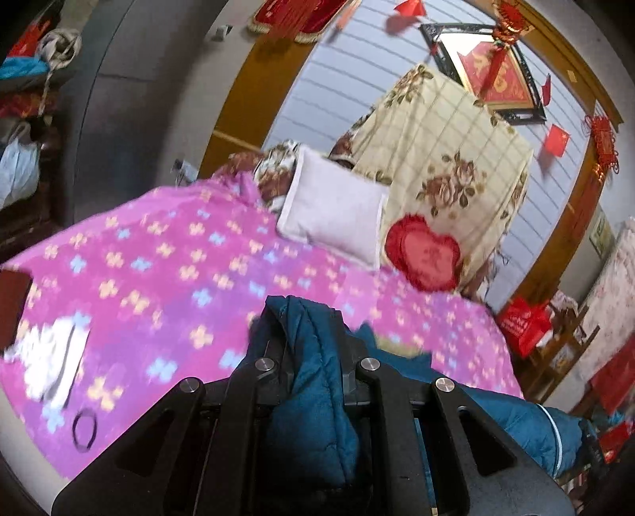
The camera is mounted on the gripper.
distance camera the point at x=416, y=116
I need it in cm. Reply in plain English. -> The z-distance from the camera to the point at x=416, y=116 is 87.9 centimeters.
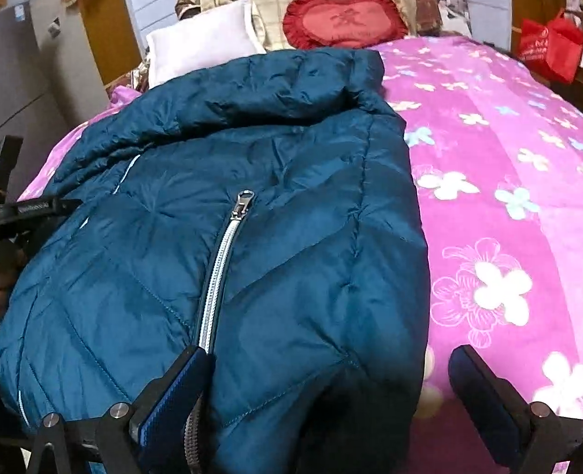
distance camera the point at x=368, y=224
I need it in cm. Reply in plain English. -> The z-distance from the camera to the point at x=368, y=224 is 11.9 centimeters.
